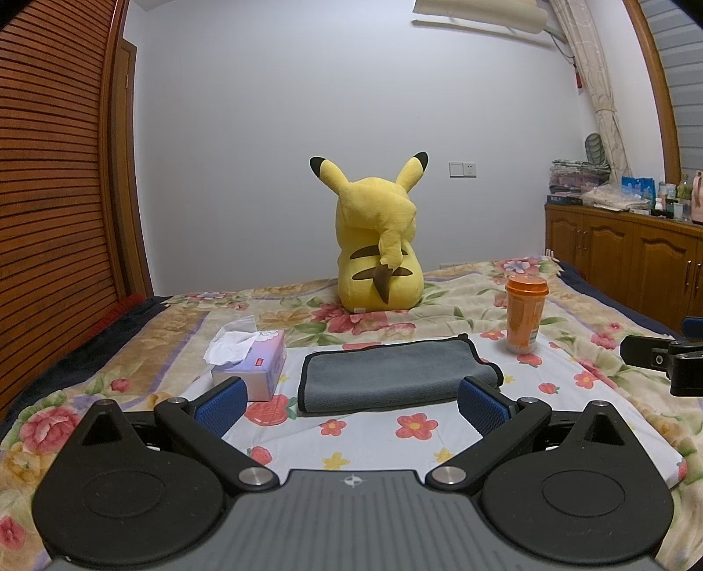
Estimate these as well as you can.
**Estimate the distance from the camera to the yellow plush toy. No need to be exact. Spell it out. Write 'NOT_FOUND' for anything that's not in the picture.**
eighty-six centimetres

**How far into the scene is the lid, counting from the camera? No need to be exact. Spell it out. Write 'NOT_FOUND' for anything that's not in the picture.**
fifty-three centimetres

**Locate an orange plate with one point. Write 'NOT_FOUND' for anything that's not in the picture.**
NOT_FOUND

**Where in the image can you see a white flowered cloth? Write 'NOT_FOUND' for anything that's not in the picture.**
x=374, y=434

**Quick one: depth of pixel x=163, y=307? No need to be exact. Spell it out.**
ninety-three centimetres

